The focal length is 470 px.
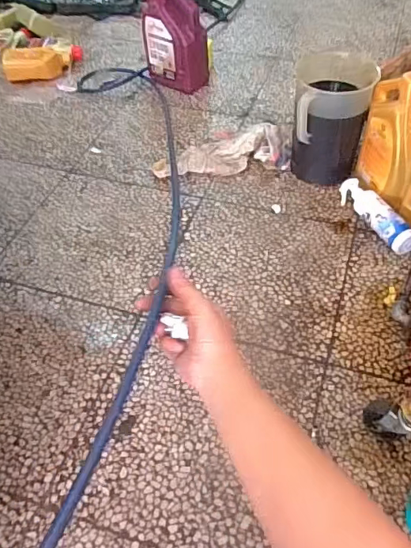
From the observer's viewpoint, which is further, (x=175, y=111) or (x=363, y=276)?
(x=175, y=111)

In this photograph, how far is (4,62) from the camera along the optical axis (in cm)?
158.3

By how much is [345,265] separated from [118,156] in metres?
0.70

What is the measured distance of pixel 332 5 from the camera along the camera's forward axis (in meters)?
1.89

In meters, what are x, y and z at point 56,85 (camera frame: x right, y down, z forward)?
(-0.475, -0.601, 1.559)

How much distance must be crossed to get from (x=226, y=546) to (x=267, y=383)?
0.28m

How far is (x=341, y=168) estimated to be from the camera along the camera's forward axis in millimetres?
1178

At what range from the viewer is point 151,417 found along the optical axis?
2.682 ft

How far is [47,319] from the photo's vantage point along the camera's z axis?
3.184ft

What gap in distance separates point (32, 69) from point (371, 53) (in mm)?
1141

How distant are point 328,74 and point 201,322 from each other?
86.4 centimetres

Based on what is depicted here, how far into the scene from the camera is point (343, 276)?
1004 millimetres

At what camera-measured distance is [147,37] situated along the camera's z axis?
1467 millimetres

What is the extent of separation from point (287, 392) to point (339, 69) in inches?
29.55

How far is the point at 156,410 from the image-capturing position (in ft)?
2.71

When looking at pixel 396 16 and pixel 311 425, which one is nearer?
pixel 311 425

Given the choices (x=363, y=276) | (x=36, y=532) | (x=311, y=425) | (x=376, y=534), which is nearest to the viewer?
(x=376, y=534)

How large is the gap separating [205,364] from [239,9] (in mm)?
1786

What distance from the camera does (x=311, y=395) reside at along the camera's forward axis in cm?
82.7

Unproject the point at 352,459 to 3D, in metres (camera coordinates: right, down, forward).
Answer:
(0.246, 0.310, 0.748)

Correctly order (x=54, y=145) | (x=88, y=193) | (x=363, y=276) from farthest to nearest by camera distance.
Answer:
1. (x=54, y=145)
2. (x=88, y=193)
3. (x=363, y=276)

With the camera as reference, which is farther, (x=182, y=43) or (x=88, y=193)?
(x=182, y=43)

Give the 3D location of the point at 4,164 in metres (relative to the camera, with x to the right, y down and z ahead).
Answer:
(-0.548, -0.297, 1.322)
